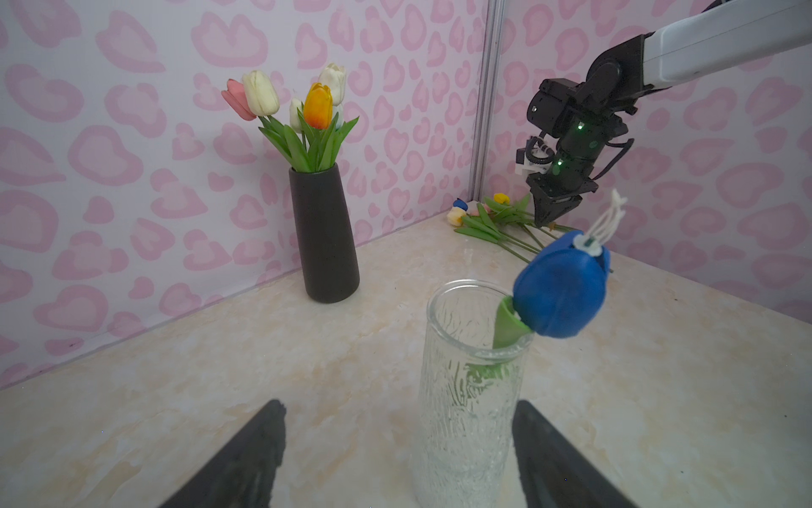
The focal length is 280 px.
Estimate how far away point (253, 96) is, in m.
0.322
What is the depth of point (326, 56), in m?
0.509
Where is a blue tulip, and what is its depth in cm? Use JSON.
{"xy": [559, 288], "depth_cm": 10.9}
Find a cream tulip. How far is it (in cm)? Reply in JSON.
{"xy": [260, 92], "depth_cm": 32.2}
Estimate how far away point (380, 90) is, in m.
0.594
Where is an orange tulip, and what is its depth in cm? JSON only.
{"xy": [317, 111], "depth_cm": 31.6}
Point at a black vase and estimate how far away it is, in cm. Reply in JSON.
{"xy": [317, 189], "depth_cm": 40.4}
